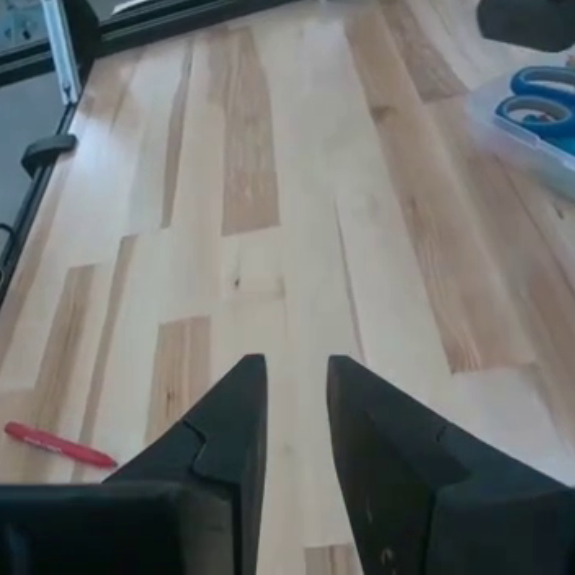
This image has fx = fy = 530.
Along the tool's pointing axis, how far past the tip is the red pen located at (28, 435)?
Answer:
Estimated 7.1 inches.
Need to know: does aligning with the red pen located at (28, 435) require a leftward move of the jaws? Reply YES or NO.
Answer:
YES
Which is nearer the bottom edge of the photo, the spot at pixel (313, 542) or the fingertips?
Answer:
The spot at pixel (313, 542) is closer to the bottom edge than the fingertips.
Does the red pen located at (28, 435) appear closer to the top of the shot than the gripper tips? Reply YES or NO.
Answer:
NO.
